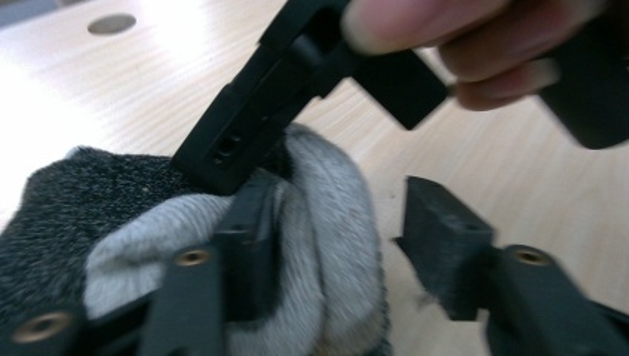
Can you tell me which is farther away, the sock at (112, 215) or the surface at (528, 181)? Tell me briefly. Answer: That's the surface at (528, 181).
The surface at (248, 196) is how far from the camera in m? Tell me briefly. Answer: I'd estimate 0.088 metres.
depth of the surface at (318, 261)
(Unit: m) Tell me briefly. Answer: That's 0.100 metres.
